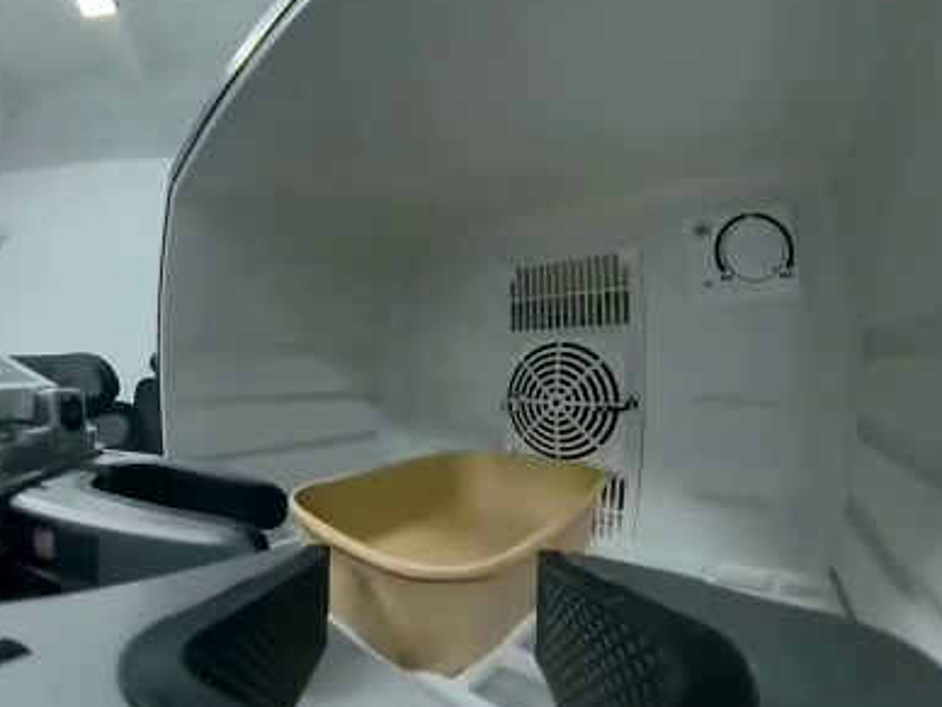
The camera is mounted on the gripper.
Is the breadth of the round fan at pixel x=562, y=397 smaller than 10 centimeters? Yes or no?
yes
